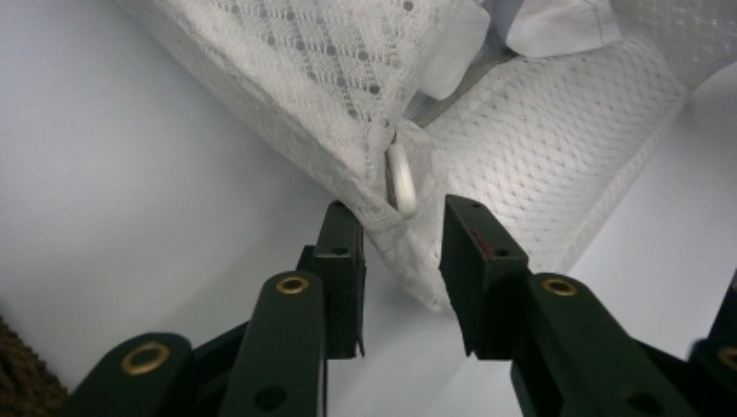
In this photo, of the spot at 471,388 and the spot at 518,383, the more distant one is the spot at 471,388.
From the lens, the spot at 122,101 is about 15.0 centimeters away.
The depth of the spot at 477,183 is 16.4 centimeters.
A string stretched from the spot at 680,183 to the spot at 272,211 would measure 21.2 centimeters.
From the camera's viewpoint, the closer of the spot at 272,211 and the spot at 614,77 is the spot at 272,211.
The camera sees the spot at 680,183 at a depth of 20.1 centimeters.
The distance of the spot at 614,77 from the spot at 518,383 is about 19.4 centimeters.
